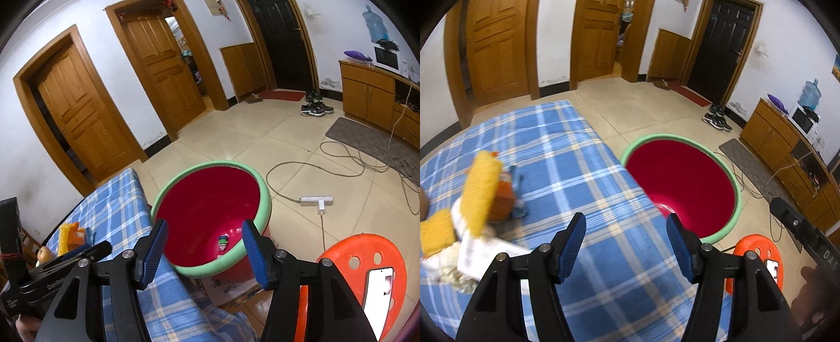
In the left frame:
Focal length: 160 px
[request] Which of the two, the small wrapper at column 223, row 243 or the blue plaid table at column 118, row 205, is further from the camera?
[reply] the small wrapper
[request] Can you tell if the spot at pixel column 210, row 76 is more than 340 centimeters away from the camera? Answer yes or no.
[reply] no
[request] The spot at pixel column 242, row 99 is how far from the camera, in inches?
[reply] 87.5 inches
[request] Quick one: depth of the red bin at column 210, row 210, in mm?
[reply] 440 millimeters
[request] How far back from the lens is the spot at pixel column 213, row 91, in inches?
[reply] 83.1 inches
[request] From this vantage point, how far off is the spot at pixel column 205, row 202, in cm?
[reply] 42.2 centimeters
